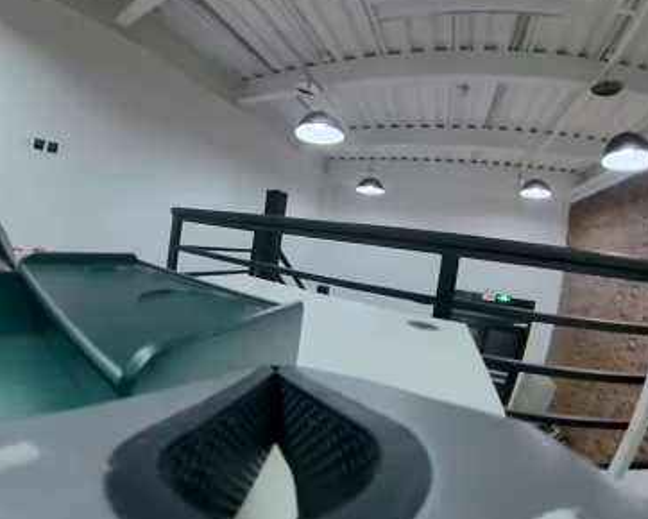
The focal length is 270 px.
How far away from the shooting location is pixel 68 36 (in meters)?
1.051

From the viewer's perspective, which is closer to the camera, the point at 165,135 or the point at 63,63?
the point at 63,63

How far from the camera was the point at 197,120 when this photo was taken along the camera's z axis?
2395 mm

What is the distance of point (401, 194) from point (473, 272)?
1.855 metres

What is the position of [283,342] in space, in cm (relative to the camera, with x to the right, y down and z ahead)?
(-3.3, 7.2, 22.6)

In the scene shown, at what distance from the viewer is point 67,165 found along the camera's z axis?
1.357 metres

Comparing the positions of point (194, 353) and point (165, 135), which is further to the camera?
point (165, 135)

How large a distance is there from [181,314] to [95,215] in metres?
2.186

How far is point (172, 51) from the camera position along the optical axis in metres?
1.897

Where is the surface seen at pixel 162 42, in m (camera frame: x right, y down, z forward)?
(-1.446, -2.024, 1.769)

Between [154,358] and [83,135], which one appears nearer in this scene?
[154,358]

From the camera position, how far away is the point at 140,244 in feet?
6.569

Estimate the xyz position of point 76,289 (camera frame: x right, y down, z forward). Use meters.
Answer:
(-0.214, 0.030, 0.178)

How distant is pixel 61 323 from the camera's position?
4.91 inches

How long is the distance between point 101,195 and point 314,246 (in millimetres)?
3542

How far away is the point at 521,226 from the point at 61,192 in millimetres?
6067

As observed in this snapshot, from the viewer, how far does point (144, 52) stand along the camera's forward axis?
5.409 feet

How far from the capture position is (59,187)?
1.333 m

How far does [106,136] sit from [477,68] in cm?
315.1

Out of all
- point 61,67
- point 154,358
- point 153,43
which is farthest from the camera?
point 153,43

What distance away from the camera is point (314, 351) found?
41.9 cm

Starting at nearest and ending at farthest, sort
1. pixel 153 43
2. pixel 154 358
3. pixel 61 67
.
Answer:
pixel 154 358, pixel 61 67, pixel 153 43

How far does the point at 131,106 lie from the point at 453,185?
4.836 m
